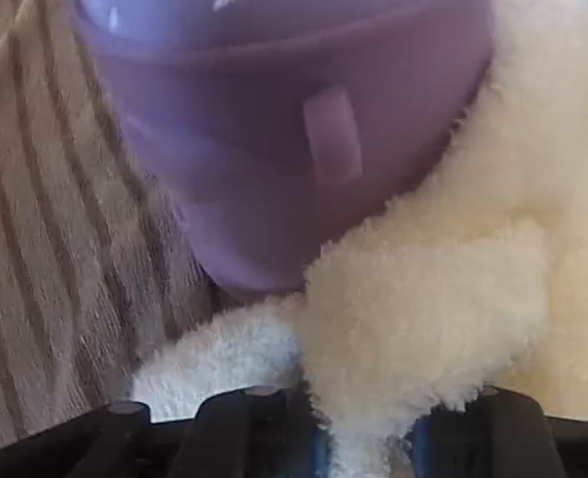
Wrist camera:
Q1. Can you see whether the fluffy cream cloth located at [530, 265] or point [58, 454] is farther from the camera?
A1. the fluffy cream cloth located at [530, 265]

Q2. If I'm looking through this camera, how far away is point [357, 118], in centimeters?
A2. ~10.3 cm

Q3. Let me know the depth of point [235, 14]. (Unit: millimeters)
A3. ~85 mm

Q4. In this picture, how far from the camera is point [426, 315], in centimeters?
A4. ~10.6 cm

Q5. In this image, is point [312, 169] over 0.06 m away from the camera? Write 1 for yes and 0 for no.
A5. 1

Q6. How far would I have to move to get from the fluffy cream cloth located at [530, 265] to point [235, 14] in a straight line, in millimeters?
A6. ~69 mm

